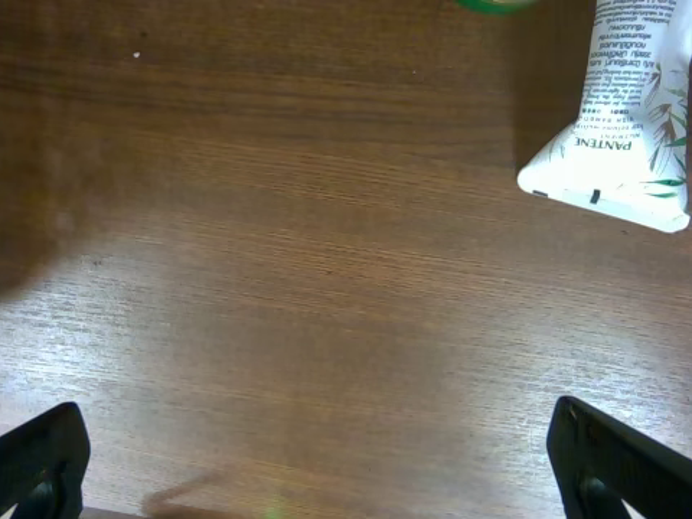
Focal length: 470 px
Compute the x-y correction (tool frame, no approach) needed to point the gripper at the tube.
Right by 12.7 cm, up by 2.0 cm
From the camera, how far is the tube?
About 20.4 cm
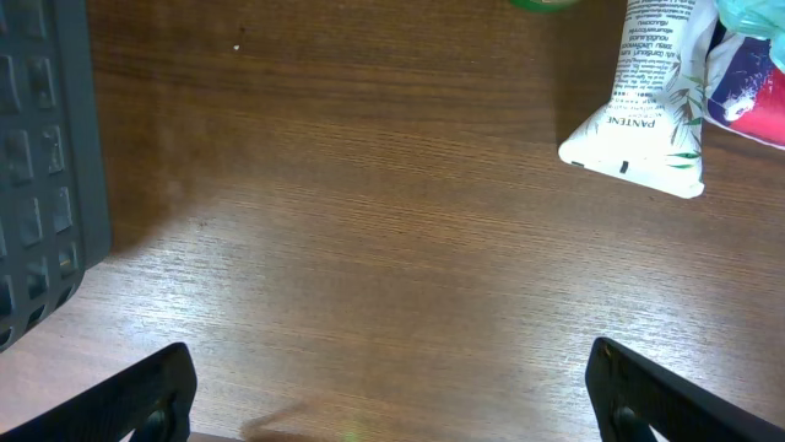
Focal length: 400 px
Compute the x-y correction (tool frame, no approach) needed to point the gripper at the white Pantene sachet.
Right by 12.6 cm, up by 1.9 cm
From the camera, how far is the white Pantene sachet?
About 20.5 cm
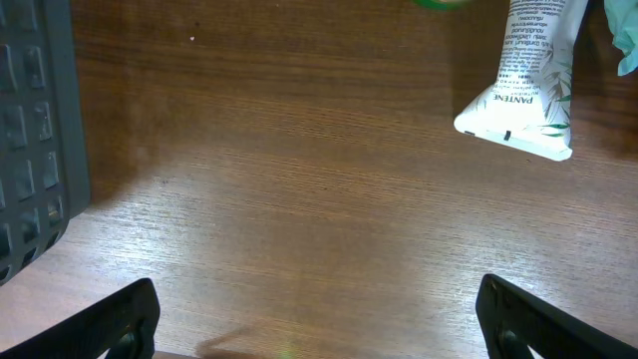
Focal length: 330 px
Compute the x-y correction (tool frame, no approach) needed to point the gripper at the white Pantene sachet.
Right by 12.6 cm, up by 1.9 cm
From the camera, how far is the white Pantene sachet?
About 20.4 cm
